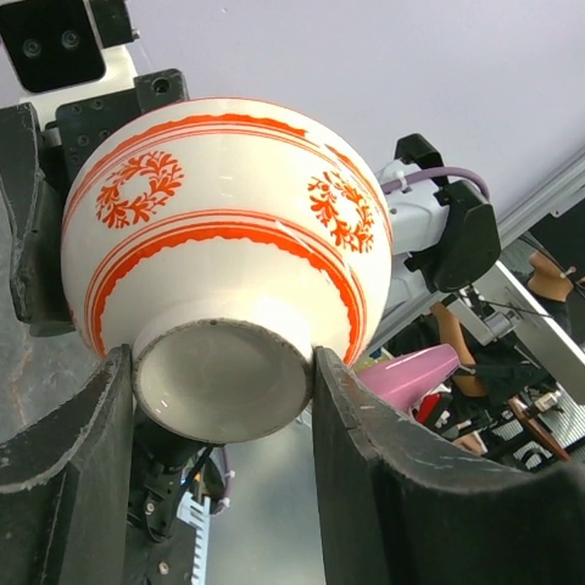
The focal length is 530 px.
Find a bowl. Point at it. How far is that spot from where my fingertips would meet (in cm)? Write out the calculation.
Where the fingertips would meet: at (236, 360), depth ≈ 14.9 cm
Bowl: at (226, 216), depth ≈ 13.2 cm
Ahead = object depth - fingertip depth = 13.2 - 14.9 = -1.7 cm
Right of the fingertips ≈ -0.2 cm
Down from the fingertips ≈ -3.8 cm
Total distance = √(ahead² + right² + down²) = √((-1.7)² + (-0.2)² + (-3.8)²) = 4.2 cm
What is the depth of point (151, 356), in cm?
13.2
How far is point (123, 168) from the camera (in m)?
0.14
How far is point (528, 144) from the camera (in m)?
0.74
